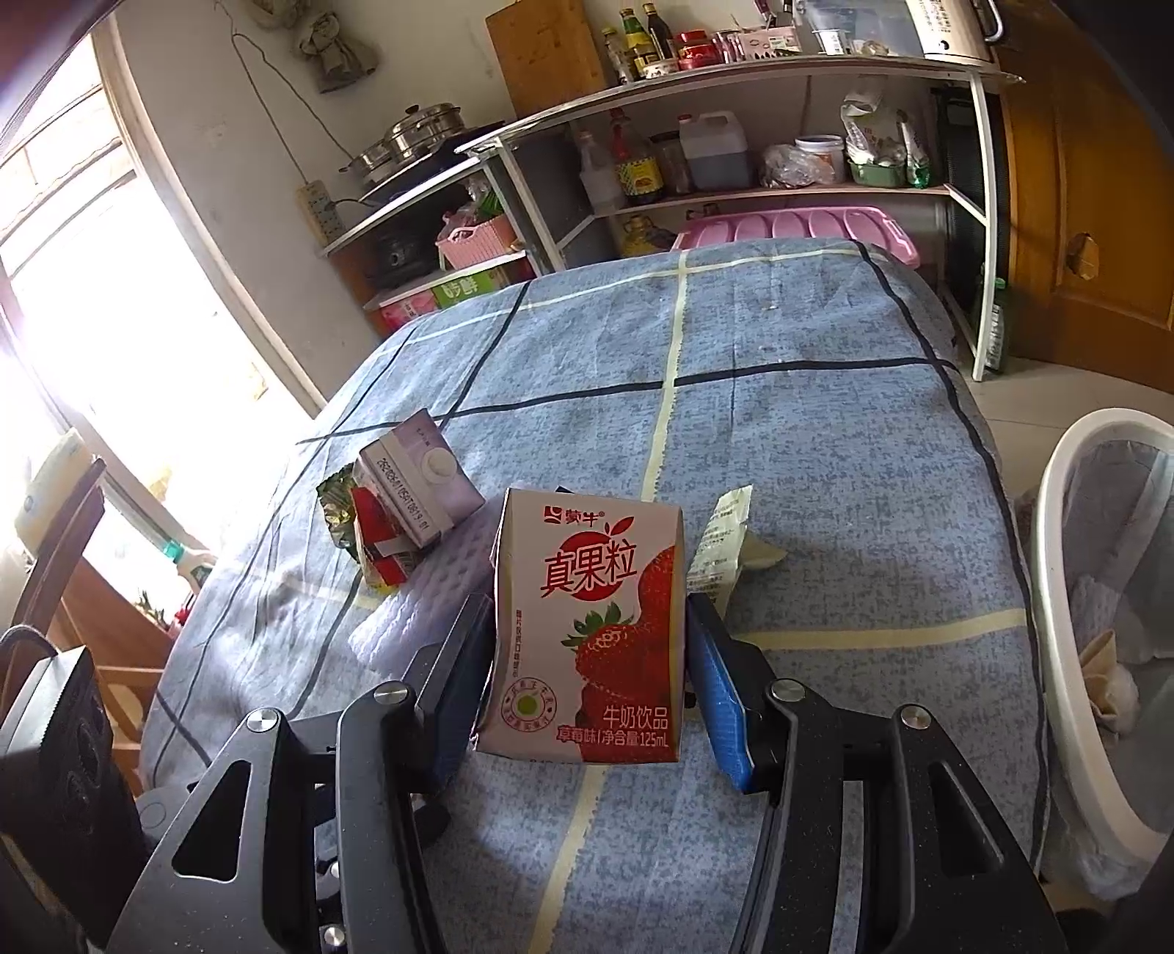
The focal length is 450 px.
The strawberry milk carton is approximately 4.7 cm in width.
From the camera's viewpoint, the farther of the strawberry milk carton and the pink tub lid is the pink tub lid.
